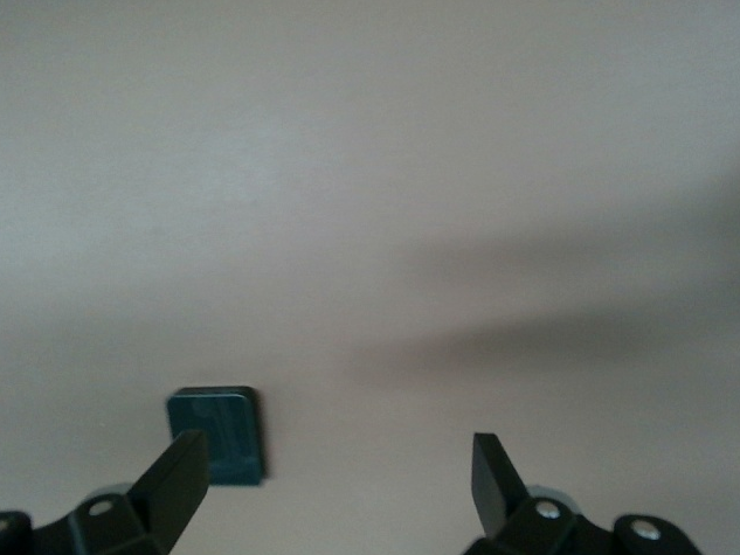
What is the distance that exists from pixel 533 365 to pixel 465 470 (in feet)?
0.34

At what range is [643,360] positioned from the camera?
327 mm

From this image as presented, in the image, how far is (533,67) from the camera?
30.3 cm

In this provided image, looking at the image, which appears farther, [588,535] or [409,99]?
[409,99]

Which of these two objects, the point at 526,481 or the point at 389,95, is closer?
the point at 389,95

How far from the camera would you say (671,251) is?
31.2cm

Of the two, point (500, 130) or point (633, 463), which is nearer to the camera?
point (500, 130)

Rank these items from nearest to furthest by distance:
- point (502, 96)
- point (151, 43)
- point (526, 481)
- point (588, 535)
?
1. point (588, 535)
2. point (502, 96)
3. point (151, 43)
4. point (526, 481)

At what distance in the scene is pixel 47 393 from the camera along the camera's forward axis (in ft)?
1.30

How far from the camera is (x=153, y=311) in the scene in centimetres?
37.0

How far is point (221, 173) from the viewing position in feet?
1.12

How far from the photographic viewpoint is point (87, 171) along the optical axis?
356 mm

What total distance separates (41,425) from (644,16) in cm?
57.1

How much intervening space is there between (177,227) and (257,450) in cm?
19.0

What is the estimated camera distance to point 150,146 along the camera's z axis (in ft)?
1.14

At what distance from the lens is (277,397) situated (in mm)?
369

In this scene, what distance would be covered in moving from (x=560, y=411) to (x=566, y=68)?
0.25 meters

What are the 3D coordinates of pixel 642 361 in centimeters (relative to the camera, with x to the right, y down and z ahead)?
(20.0, 6.2, 32.7)

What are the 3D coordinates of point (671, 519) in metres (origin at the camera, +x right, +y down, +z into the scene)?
(0.234, 0.188, 0.345)

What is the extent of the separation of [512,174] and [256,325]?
0.22 m

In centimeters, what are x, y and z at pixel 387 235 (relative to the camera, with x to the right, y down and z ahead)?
(1.3, -3.1, 33.5)

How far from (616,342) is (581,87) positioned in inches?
7.17

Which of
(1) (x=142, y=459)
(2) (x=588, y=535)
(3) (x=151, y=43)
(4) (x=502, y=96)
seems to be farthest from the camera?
(1) (x=142, y=459)
